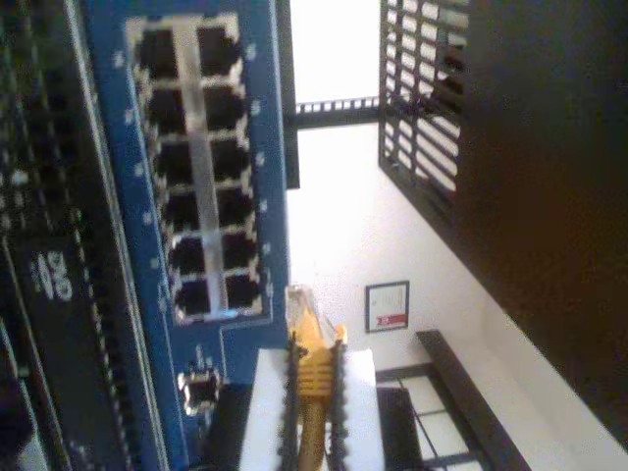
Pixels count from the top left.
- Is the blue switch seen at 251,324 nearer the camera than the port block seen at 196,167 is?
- No.
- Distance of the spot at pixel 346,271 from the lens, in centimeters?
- It's 418.4 cm away.
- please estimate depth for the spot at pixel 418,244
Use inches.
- It's 164.8 in away.
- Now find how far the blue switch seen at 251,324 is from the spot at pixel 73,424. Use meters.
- Around 0.057 m.
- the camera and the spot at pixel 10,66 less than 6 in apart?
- Yes.
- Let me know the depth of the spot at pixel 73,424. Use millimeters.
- I'd say 171 mm.
